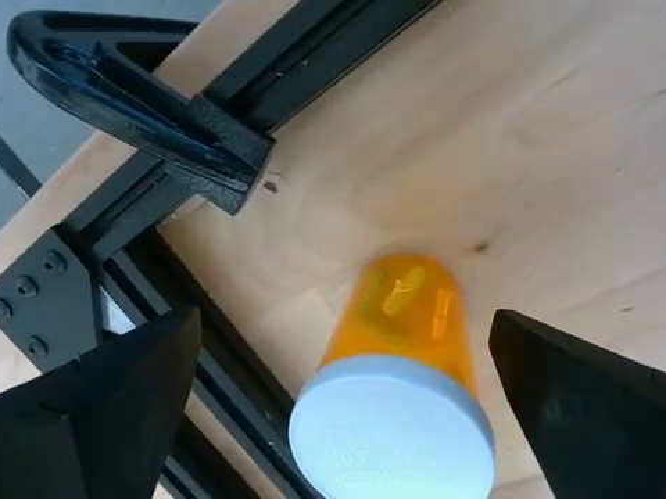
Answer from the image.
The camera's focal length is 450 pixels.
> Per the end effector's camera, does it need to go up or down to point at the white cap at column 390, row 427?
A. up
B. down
B
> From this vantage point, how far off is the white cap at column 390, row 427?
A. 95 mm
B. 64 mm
A
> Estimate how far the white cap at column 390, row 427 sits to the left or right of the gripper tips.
8 mm right
